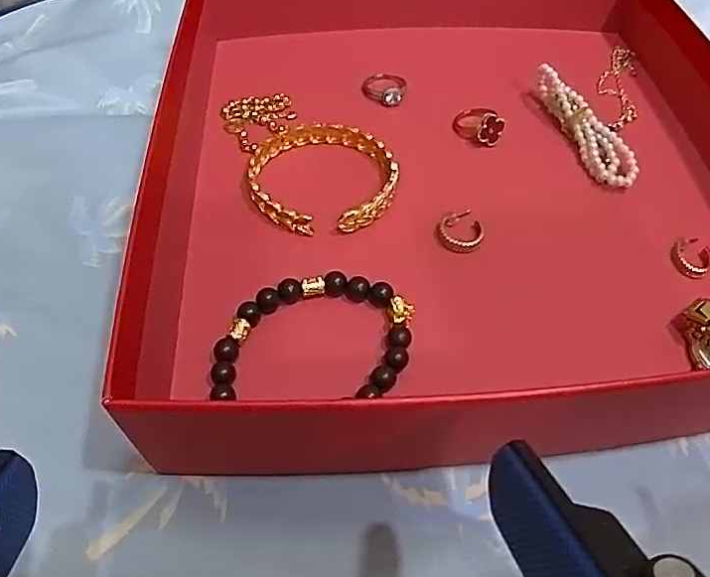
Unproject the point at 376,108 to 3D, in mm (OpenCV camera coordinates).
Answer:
(11, -81, 271)

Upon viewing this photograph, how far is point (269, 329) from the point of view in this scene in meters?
0.200

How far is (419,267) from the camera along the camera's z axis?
0.713 feet

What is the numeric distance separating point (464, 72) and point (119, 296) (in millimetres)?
210

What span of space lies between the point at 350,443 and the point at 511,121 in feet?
0.584

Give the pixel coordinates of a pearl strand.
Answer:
(590, 122)

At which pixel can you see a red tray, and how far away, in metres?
(457, 427), 0.147 metres

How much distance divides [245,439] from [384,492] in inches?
1.83

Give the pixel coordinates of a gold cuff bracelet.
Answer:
(324,179)

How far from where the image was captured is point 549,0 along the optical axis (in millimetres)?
300

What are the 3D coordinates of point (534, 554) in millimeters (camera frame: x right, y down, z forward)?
(31, 43, 92)

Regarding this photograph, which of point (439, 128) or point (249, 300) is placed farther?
point (439, 128)

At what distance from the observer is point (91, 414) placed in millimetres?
181

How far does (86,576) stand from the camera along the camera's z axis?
0.475 ft

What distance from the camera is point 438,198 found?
238 millimetres

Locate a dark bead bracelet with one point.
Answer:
(316, 335)

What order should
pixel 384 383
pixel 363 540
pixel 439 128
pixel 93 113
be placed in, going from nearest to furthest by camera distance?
pixel 363 540, pixel 384 383, pixel 439 128, pixel 93 113

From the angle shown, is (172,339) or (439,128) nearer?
(172,339)

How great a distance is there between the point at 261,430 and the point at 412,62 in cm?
21.7

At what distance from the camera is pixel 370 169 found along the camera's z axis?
0.246 metres

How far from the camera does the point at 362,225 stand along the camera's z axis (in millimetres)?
228
